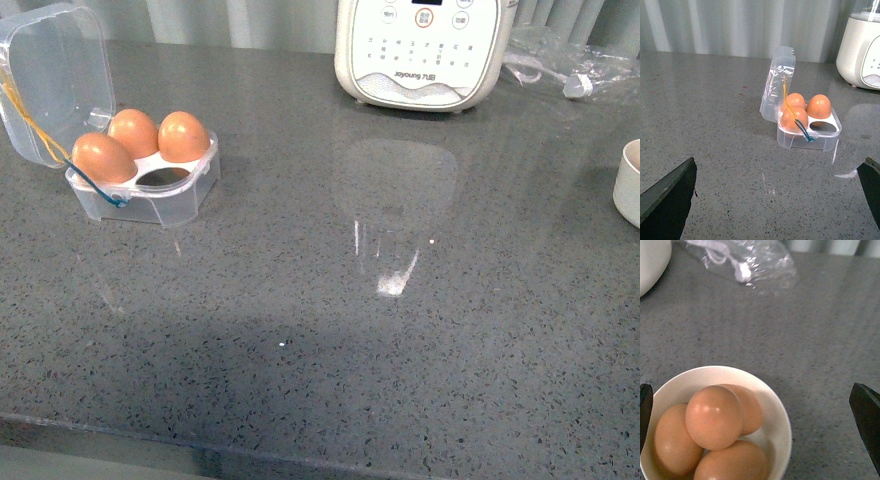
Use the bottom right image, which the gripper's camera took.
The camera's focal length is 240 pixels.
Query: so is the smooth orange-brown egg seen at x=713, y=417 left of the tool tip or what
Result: yes
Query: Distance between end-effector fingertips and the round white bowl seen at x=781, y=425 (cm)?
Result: around 11 cm
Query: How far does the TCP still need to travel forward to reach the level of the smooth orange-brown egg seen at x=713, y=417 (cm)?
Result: around 4 cm
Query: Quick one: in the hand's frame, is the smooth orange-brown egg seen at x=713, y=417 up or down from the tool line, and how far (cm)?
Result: down: 6 cm
